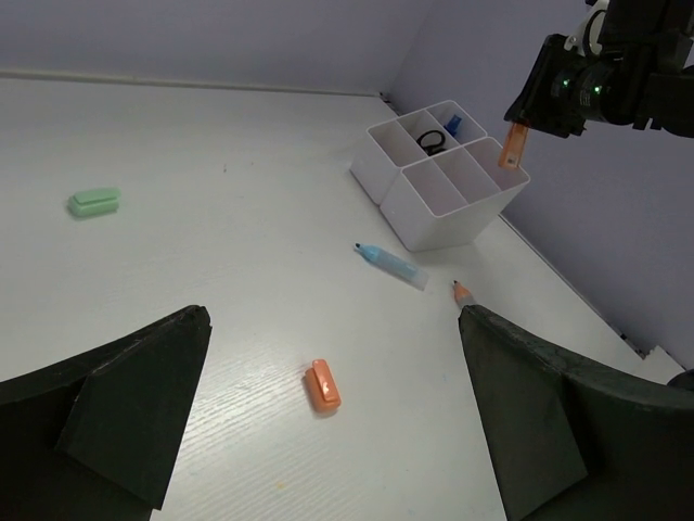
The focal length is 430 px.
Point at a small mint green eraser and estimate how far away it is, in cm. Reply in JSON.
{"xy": [88, 203], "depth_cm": 40.6}
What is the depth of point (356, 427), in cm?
37.9
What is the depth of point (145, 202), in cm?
45.5
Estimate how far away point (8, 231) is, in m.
0.368
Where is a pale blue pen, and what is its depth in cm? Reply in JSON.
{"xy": [376, 255], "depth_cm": 53.5}
